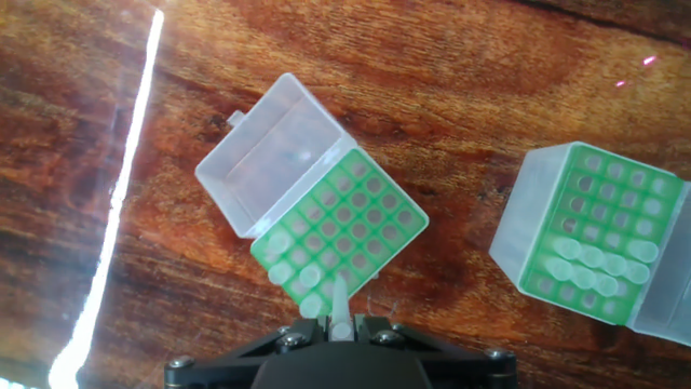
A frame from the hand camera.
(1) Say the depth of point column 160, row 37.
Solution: 20.4 in.
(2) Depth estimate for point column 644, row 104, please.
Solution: 19.5 in.
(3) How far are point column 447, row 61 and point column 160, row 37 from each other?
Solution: 11.9 in.
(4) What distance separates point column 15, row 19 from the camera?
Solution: 20.7 in.
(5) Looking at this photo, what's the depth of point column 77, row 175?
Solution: 21.1 in.
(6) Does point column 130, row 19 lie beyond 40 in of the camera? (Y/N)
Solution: N.
